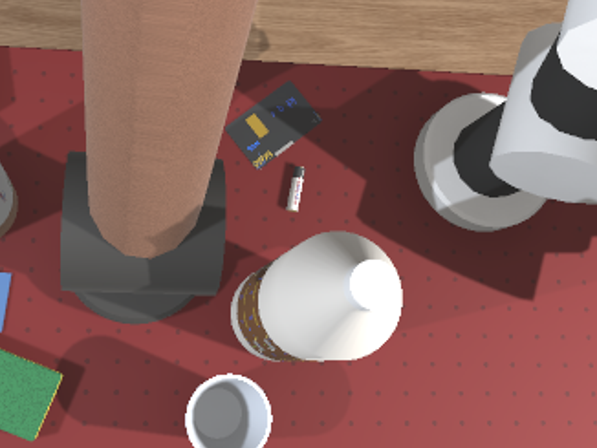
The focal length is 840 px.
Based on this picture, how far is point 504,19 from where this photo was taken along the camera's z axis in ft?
6.045

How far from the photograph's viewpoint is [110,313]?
2.436 ft

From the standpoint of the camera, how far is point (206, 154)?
1.548 feet

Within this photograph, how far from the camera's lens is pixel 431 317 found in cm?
84.2

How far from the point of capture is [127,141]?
43.2 centimetres

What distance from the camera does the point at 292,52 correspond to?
1727 millimetres

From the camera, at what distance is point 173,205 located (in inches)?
20.17

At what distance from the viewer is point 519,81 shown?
0.690 m

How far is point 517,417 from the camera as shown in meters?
0.844
